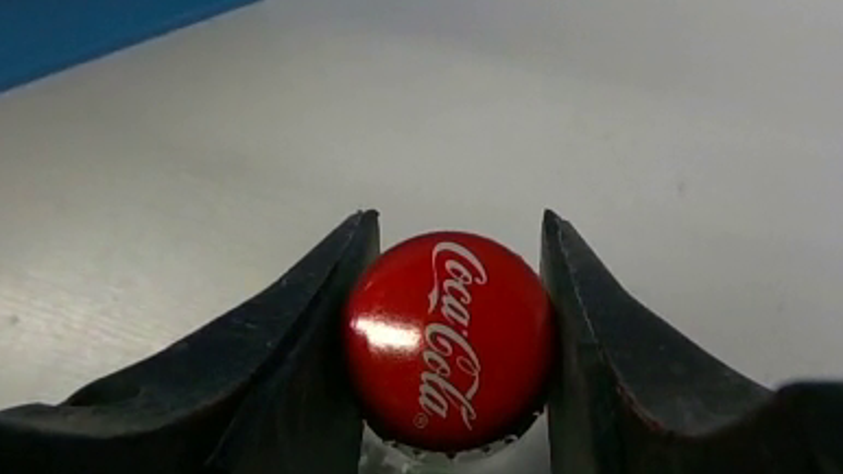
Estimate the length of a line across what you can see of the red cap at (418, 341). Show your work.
True size ≈ 2.2 cm
Opposite edges: (346, 341), (553, 341)
Apparent size = 553 - 346 = 207 px
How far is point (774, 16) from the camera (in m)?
0.58
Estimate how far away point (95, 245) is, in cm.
46.7
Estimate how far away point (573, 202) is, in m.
0.51
